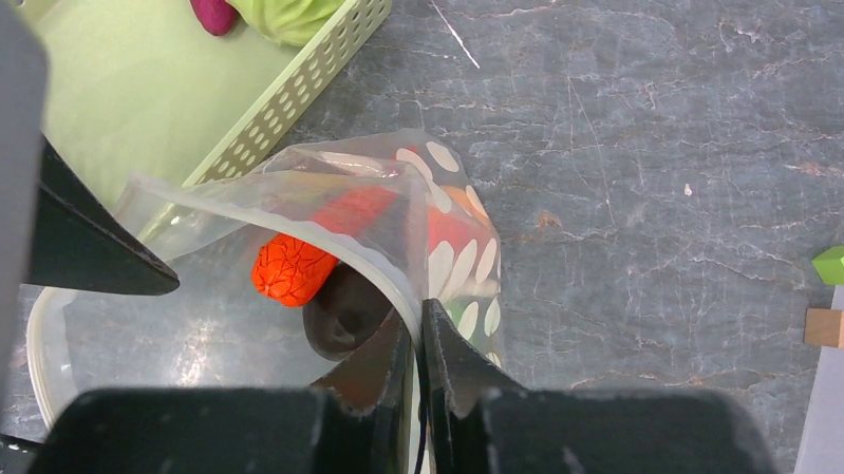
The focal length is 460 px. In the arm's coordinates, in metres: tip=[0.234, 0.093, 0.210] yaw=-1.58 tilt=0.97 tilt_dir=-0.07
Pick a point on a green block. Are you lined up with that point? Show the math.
Green block: at (843, 264)
Where the gripper would land if lowered vertically: (398, 297)
Gap right in the image: about 0.353 m
Gap up in the image: about 0.026 m
Image right, in the arm's axes = (cos(yaw), sin(yaw)) = (cos(-1.58), sin(-1.58)) = (-0.009, -1.000)
Image up, in the arm's axes = (-sin(yaw), cos(yaw)) = (1.000, -0.009)
Move = gap right * image right + gap up * image up = 0.353 * (-0.009, -1.000) + 0.026 * (1.000, -0.009) = (0.023, -0.353) m
Target = tip + move = (0.234, 0.093) + (0.023, -0.353) = (0.257, -0.260) m
Length of the move = sqrt(0.023^2 + (-0.353)^2) = 0.354 m
Lined up (within 0.02 m)? 0.354 >= 0.02, so no
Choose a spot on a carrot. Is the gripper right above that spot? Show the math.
Carrot: at (288, 269)
Where the gripper would land if lowered vertically: (398, 297)
Gap right in the image: about -0.062 m
Gap up in the image: about 0.017 m
Image right, in the arm's axes = (cos(yaw), sin(yaw)) = (cos(-1.58), sin(-1.58)) = (-0.009, -1.000)
Image up, in the arm's axes = (-sin(yaw), cos(yaw)) = (1.000, -0.009)
Move = gap right * image right + gap up * image up = -0.062 * (-0.009, -1.000) + 0.017 * (1.000, -0.009) = (0.018, 0.062) m
Target = tip + move = (0.234, 0.093) + (0.018, 0.062) = (0.252, 0.155) m
Length of the move = sqrt(0.018^2 + 0.062^2) = 0.065 m
Lined up (within 0.02 m)? 0.065 >= 0.02, so no
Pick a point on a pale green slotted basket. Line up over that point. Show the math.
Pale green slotted basket: at (294, 95)
Where the gripper would land if lowered vertically: (398, 297)
Gap right in the image: about -0.070 m
Gap up in the image: about 0.132 m
Image right, in the arm's axes = (cos(yaw), sin(yaw)) = (cos(-1.58), sin(-1.58)) = (-0.009, -1.000)
Image up, in the arm's axes = (-sin(yaw), cos(yaw)) = (1.000, -0.009)
Move = gap right * image right + gap up * image up = -0.070 * (-0.009, -1.000) + 0.132 * (1.000, -0.009) = (0.133, 0.069) m
Target = tip + move = (0.234, 0.093) + (0.133, 0.069) = (0.367, 0.162) m
Length of the move = sqrt(0.133^2 + 0.069^2) = 0.150 m
Lined up before moving (within 0.02 m)? 0.150 >= 0.02, so no
